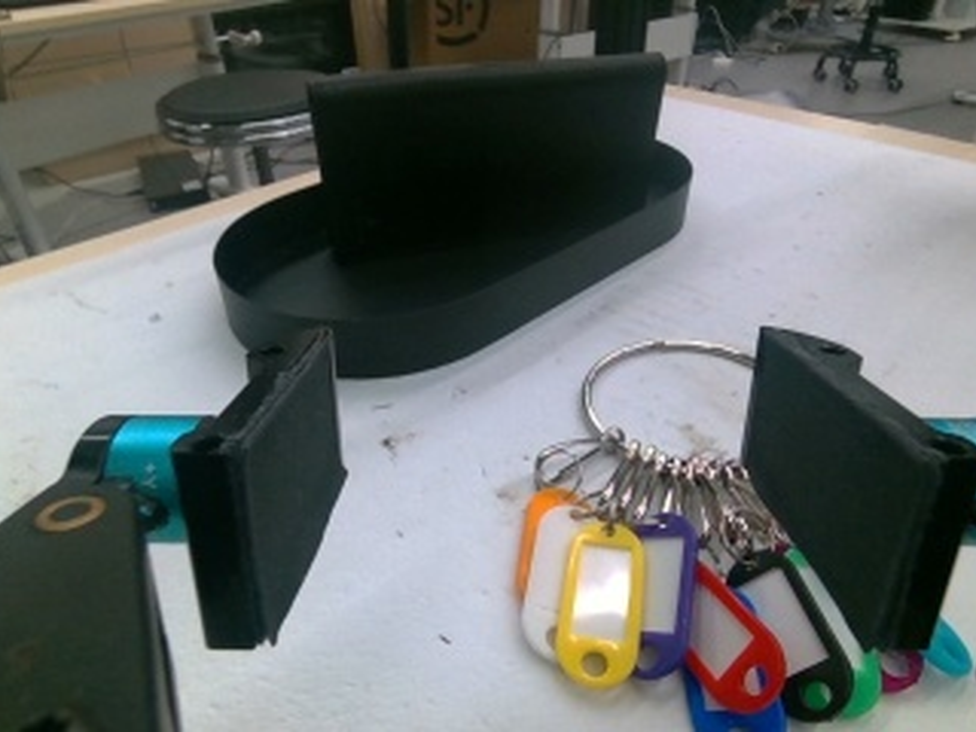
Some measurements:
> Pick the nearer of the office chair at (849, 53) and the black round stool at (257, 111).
black round stool
